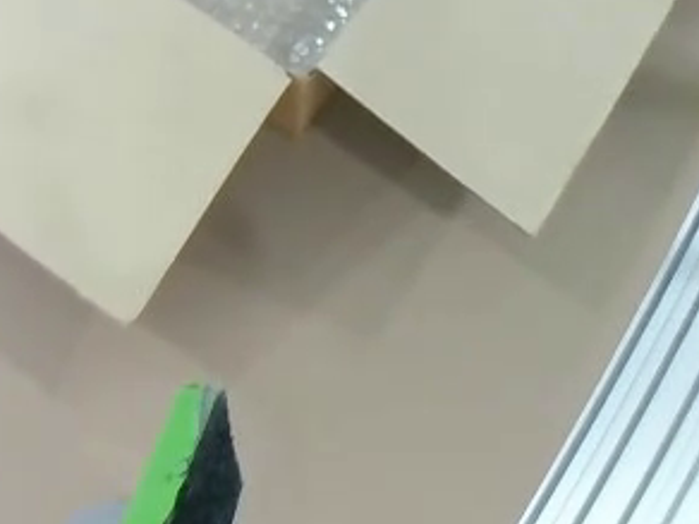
The camera sees the spot at (566, 479) at a depth of 579 mm.
In this image, the depth of the spot at (49, 218) is roughly 363 mm.
The spot at (566, 13) appears at a camera distance of 374 mm.
Compared with the spot at (80, 195), the spot at (611, 235) is farther from the lens by 96 mm.
Relative to the camera, the spot at (199, 328) sits at a depth of 433 mm.
The camera is separated from the spot at (39, 518) by 413 mm.
As the crow flies, the spot at (80, 195) to the spot at (49, 218) is 18 mm.
